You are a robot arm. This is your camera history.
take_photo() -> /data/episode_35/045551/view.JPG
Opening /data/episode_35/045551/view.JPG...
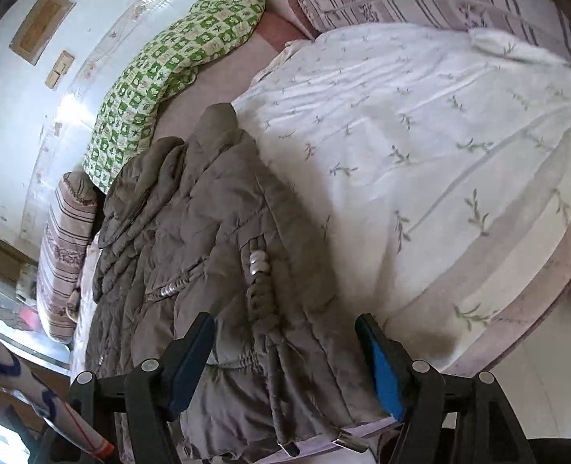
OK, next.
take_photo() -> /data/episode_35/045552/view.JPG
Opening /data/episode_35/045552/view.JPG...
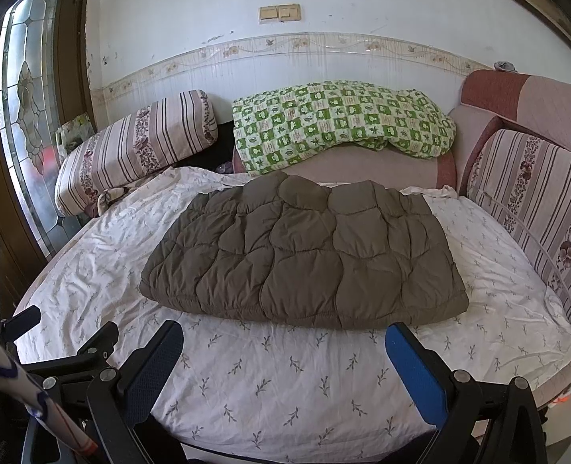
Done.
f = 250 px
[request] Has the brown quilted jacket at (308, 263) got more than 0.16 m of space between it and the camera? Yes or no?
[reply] yes
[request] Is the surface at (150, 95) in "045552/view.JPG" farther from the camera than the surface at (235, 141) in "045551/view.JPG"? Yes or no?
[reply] yes
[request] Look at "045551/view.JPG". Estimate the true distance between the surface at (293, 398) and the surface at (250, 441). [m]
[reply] 0.038 m
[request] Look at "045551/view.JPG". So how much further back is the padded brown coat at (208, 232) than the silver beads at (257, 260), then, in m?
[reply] 0.077 m
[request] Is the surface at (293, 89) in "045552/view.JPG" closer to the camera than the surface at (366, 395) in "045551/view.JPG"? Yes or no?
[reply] no
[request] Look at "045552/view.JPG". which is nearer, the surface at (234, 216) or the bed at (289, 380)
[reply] the bed at (289, 380)
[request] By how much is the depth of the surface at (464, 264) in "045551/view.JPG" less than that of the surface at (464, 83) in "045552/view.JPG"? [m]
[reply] 0.642 m
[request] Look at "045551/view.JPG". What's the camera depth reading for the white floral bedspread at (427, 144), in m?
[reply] 0.140 m
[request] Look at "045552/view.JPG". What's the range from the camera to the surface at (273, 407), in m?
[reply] 0.238 m
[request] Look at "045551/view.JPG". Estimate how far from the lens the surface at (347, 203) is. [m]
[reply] 0.160 m
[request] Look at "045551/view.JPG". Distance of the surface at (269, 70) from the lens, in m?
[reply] 0.560 m
